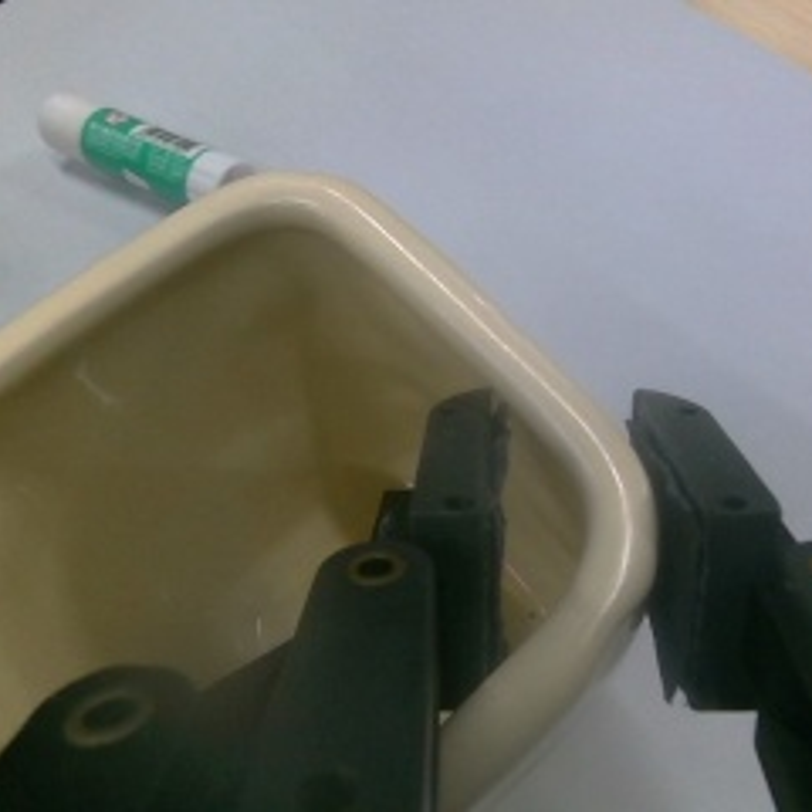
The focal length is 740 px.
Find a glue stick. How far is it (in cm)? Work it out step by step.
Location: (170, 164)
Opposite edges: (131, 182), (153, 125)
Apparent size = √((153 - 131)² + (182 - 125)²) = 61 px
Physical size ≈ 2.4 cm
Distance = focal length × physical size / apparent size = 740 × 2.4 / 61 = 29.1 cm
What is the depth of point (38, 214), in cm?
30.0
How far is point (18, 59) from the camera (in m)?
0.357
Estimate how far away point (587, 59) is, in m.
0.323
